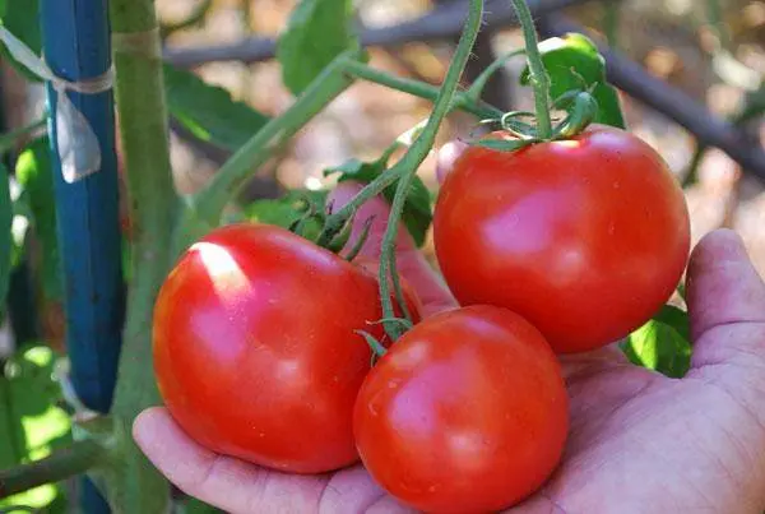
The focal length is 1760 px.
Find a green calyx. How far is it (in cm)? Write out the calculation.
Location: (529, 128)
Edge pixels: (469, 143), (597, 106)
Size in the image = √((597 - 469)² + (143 - 106)²) = 133 px
Actual size ≈ 3.8 cm
Depth = focal length · actual size / size in the image = 1760 · 3.8 / 133 = 50.3 cm
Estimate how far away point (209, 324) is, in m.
0.49
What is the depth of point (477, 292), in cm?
50.5
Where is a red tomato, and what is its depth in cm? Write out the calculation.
Location: (566, 234)
Edge pixels: (434, 223), (689, 244)
Size in the image = √((689 - 434)² + (244 - 223)²) = 256 px
Actual size ≈ 7.2 cm
Depth = focal length · actual size / size in the image = 1760 · 7.2 / 256 = 49.5 cm
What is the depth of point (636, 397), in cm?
53.6
